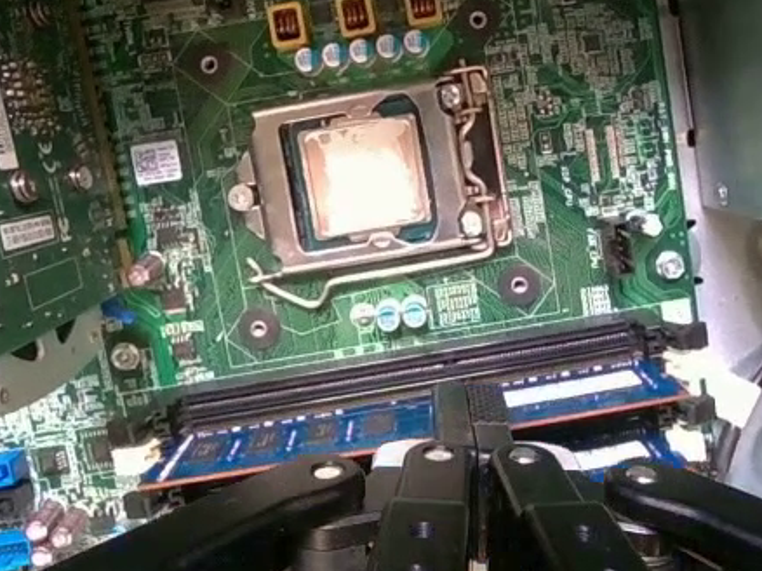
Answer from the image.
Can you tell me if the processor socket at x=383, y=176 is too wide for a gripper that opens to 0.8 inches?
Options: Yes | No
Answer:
Yes
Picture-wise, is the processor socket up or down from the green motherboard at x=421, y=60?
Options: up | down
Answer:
down
